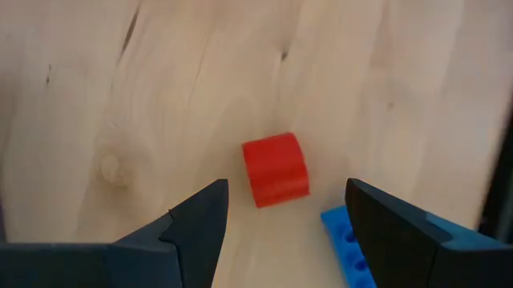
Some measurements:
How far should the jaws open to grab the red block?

3.2 centimeters.

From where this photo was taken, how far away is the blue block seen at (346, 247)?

15.1 centimeters.

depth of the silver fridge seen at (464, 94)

There isn't a silver fridge in this view.

